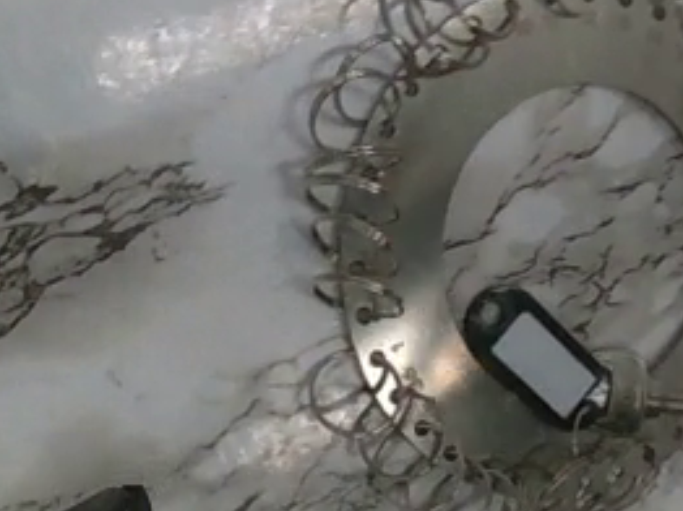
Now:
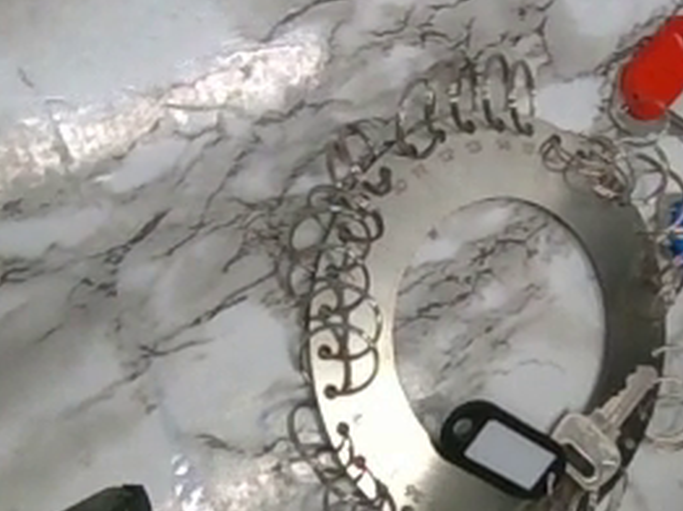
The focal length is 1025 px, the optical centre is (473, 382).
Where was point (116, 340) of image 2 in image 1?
out of view
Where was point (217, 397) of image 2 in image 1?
out of view
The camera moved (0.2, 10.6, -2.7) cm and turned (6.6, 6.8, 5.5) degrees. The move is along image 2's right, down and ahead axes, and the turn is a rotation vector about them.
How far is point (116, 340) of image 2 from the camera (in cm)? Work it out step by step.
Match in image 1: out of view, so can't triangulate
Estimated depth ≈ 25.8 cm
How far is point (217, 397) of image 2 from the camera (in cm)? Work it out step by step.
Match in image 1: out of view, so can't triangulate
Estimated depth ≈ 27.5 cm
